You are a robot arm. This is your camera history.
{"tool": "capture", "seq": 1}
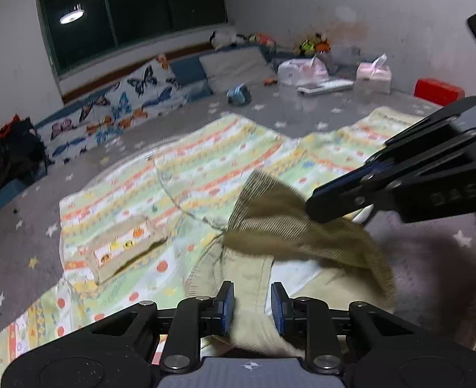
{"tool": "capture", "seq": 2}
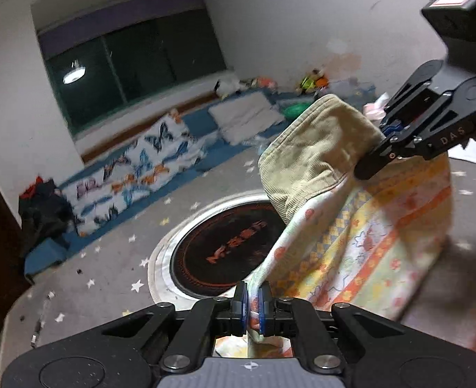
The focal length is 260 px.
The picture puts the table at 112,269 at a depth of 45 cm.
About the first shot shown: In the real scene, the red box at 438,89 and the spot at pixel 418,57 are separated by 48 cm, point to point.
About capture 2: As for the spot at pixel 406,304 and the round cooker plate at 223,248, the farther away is the round cooker plate at 223,248.
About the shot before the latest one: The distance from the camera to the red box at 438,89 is 104 cm.
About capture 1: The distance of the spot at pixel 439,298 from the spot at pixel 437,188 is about 12 cm.
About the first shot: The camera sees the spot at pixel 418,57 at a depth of 129 cm.
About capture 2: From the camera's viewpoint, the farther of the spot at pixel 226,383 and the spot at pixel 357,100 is the spot at pixel 357,100.
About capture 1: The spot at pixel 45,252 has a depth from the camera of 26 cm.
